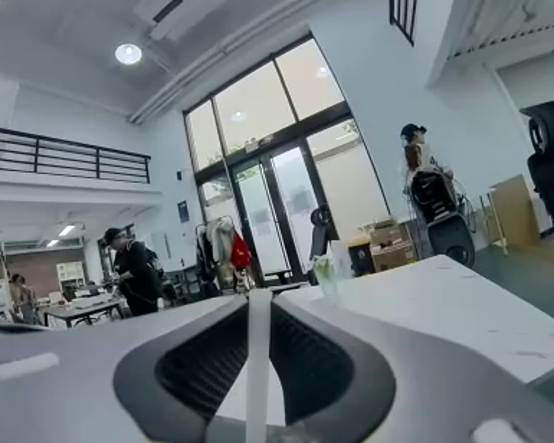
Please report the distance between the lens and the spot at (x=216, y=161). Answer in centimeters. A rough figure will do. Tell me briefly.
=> Along the camera's viewing axis, the spot at (x=216, y=161) is 425 cm out.
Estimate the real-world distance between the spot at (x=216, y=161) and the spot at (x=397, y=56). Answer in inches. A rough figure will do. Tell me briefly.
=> distance from the spot at (x=216, y=161) to the spot at (x=397, y=56) is roughly 147 in
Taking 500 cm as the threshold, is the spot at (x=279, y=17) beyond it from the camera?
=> Nope.
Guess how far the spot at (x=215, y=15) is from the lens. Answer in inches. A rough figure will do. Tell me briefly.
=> From the viewpoint of this photo, the spot at (x=215, y=15) is 116 in away.
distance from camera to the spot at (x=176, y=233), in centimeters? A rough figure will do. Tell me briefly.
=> Seen from the camera, the spot at (x=176, y=233) lies at a depth of 446 cm.
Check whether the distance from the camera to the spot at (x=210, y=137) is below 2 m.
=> Nope.
